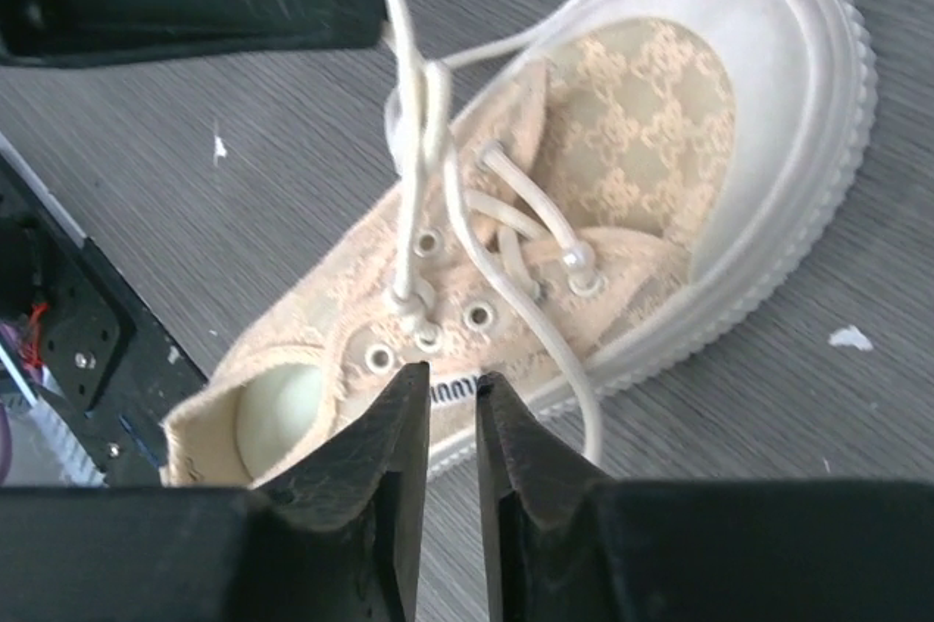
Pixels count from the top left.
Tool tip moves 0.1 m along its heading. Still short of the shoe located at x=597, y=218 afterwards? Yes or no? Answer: no
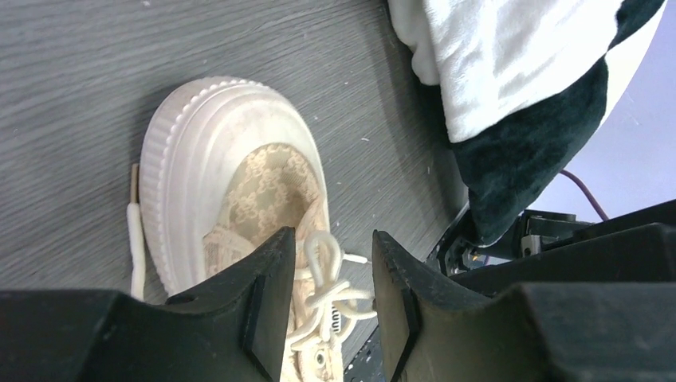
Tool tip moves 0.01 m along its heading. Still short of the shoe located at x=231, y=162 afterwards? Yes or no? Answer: yes
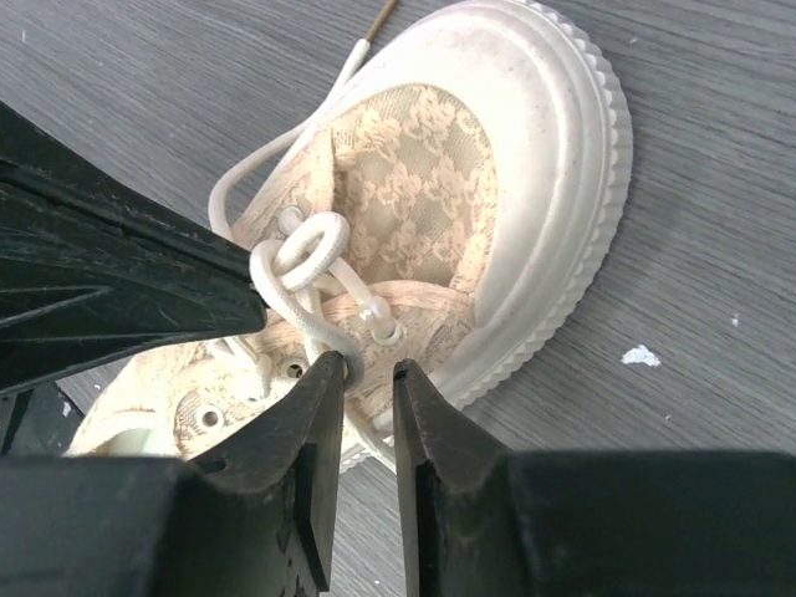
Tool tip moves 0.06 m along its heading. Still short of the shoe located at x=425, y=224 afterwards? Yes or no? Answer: no
